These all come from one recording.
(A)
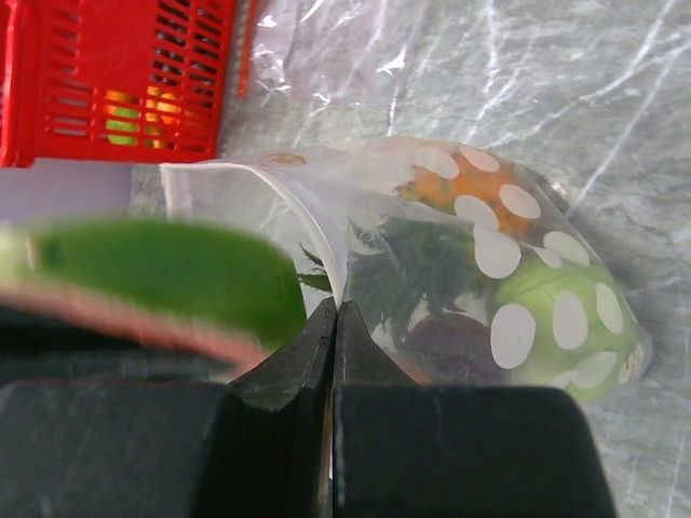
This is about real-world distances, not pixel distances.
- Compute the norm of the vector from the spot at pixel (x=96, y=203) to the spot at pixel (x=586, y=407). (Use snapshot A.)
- It's about 0.758 metres.
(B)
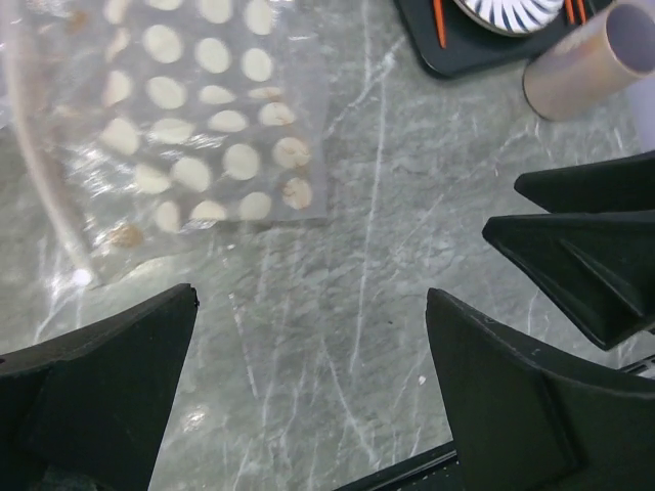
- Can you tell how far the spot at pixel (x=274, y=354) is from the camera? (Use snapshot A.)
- 0.095 metres, roughly.
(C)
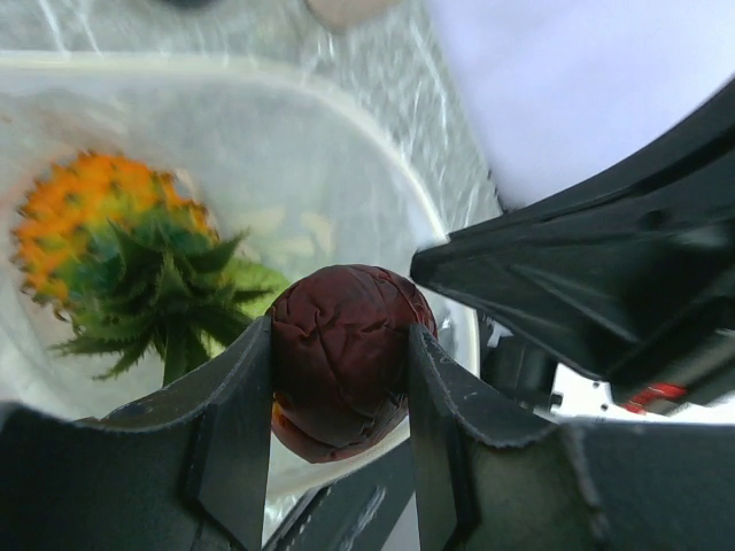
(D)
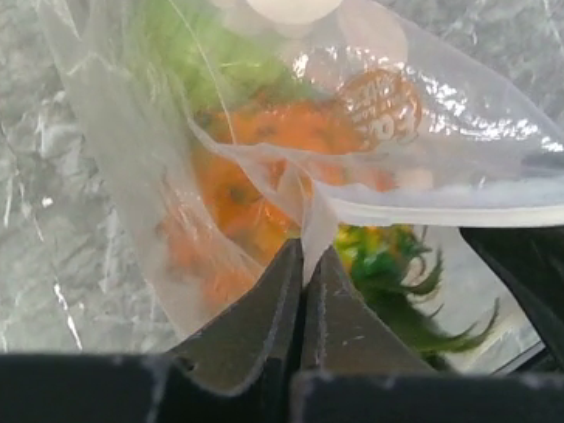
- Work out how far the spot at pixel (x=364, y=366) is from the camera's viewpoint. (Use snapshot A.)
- Roughly 0.088 metres from the viewpoint.
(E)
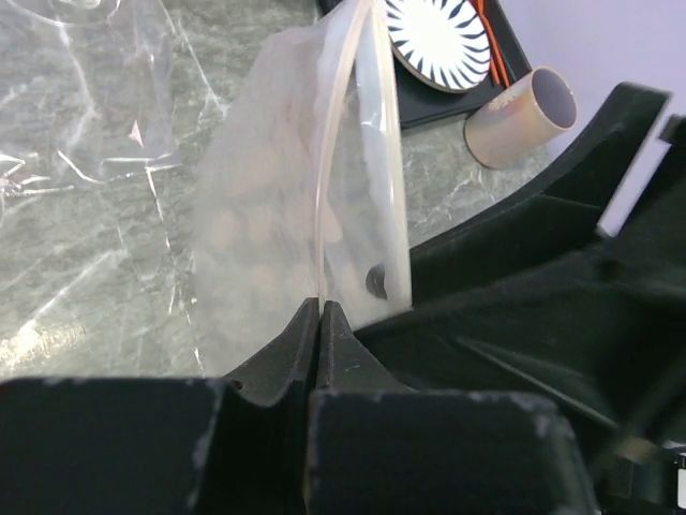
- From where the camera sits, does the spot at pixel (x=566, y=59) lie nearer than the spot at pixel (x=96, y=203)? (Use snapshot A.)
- yes
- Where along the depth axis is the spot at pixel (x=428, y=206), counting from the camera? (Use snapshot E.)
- Maybe 0.525 metres.
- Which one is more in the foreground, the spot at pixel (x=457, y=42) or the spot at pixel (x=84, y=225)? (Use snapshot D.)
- Looks like the spot at pixel (x=84, y=225).
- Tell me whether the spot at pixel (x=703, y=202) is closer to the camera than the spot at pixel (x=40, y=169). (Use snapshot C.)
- yes
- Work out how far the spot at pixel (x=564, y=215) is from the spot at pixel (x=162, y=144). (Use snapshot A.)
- Close to 0.448 metres.
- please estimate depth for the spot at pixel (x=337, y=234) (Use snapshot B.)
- 0.421 metres or so.
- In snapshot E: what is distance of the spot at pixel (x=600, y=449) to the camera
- 0.114 metres or so.
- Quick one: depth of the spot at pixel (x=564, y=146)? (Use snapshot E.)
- Depth: 0.695 metres.
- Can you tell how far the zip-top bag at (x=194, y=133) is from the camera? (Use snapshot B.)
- That's 0.320 metres.
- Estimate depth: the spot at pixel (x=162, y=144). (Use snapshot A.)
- The spot at pixel (x=162, y=144) sits about 0.512 metres away.
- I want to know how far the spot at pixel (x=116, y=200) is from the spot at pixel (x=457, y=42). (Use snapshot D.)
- Approximately 0.279 metres.
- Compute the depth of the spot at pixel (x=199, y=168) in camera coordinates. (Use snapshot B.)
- The depth is 0.319 metres.
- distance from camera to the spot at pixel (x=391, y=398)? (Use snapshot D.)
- 0.032 metres from the camera.
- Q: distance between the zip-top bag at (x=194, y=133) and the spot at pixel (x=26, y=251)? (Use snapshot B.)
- Best guess: 0.180 metres.
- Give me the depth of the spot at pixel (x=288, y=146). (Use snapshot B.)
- It's 0.339 metres away.
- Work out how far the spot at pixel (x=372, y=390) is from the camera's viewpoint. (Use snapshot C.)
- I'd estimate 0.128 metres.
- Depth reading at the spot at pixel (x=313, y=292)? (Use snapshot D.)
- 0.109 metres.
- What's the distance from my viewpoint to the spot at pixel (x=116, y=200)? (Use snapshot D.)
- Estimated at 0.350 metres.
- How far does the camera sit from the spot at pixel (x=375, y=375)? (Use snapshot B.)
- I'd estimate 0.414 metres.
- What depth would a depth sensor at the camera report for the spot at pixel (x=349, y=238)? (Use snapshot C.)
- Its depth is about 0.462 metres.
